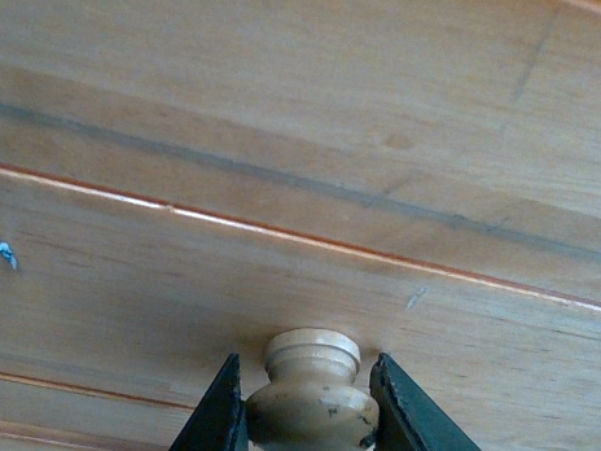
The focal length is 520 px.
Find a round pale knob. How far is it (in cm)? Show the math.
Location: (314, 406)
Opposite edges: (250, 397), (371, 397)
Size in the image = 371 - 250 = 121 px
Real size ≈ 2.0 cm
Distance = focal length · real size / size in the image = 520 · 2.0 / 121 = 8.6 cm
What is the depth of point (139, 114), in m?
0.061
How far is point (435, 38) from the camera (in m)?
0.052
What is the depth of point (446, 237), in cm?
7.3
